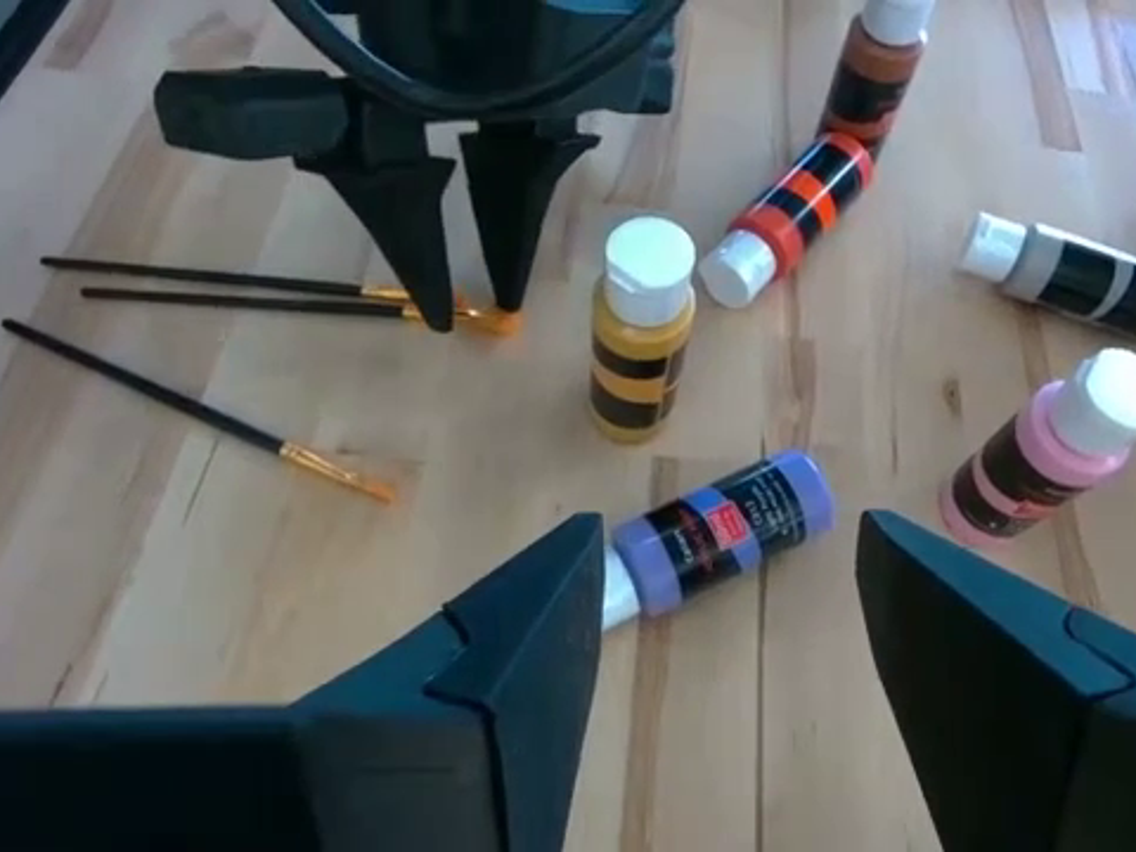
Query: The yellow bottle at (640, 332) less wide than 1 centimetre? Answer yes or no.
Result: no
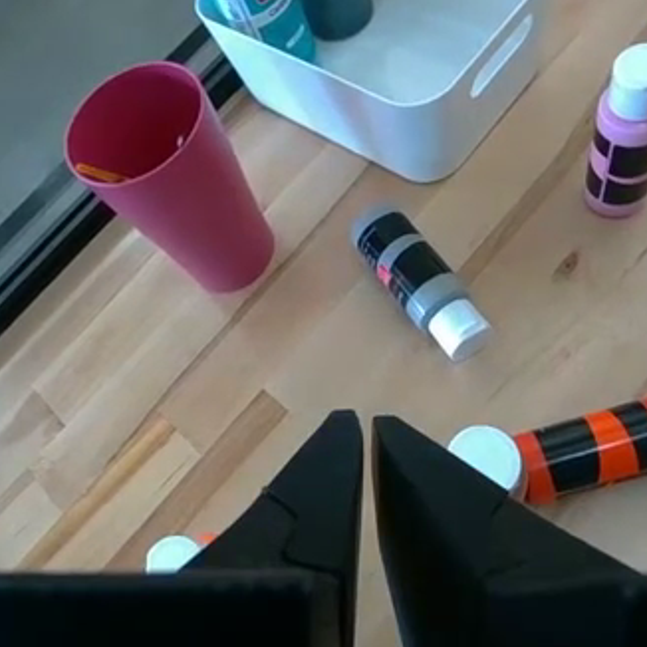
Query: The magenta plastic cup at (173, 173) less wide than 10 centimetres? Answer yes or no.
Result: yes
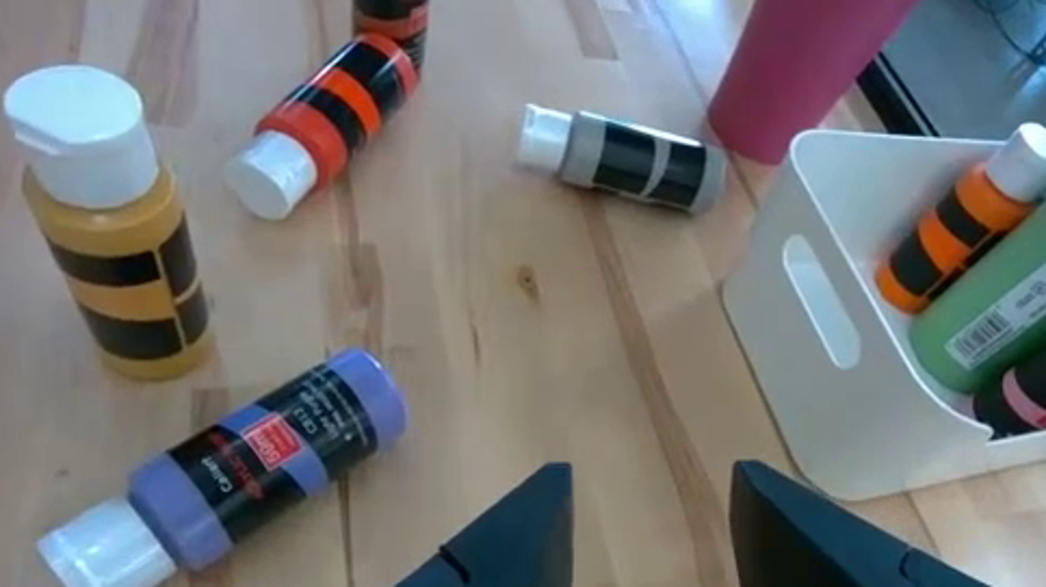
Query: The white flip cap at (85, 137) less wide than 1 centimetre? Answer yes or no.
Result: no
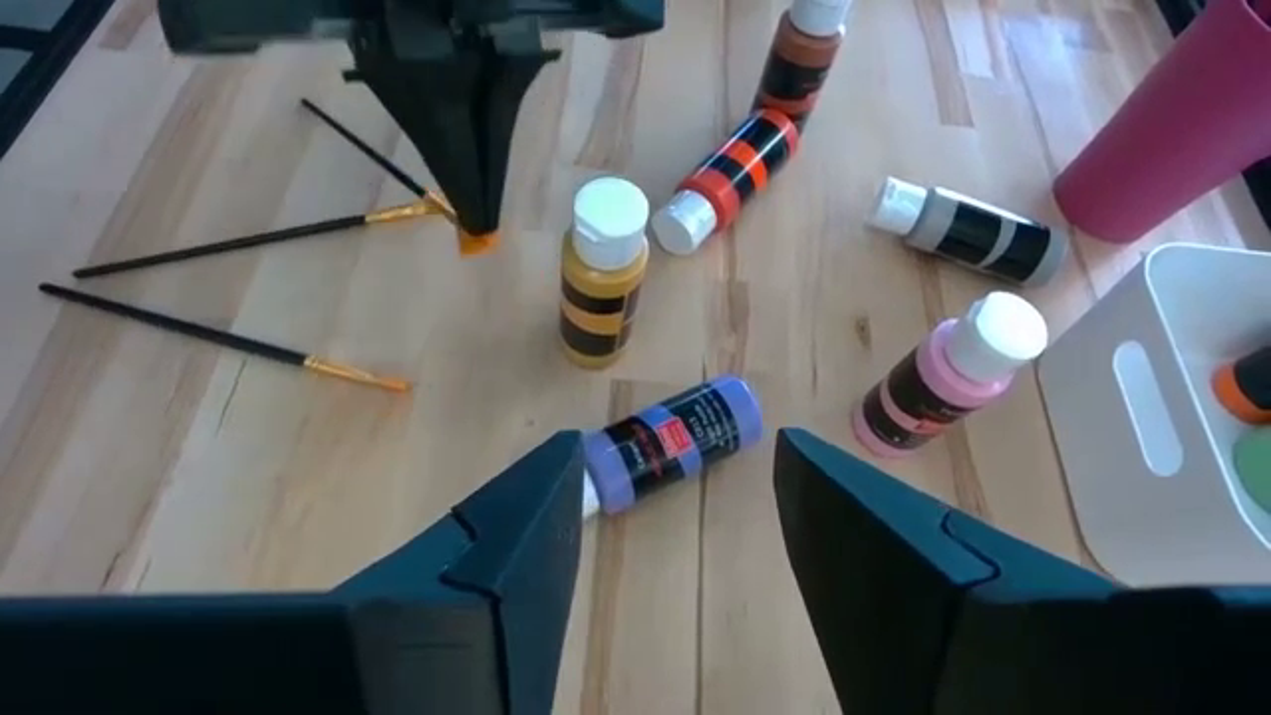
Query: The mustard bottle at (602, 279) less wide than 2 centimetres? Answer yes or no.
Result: no
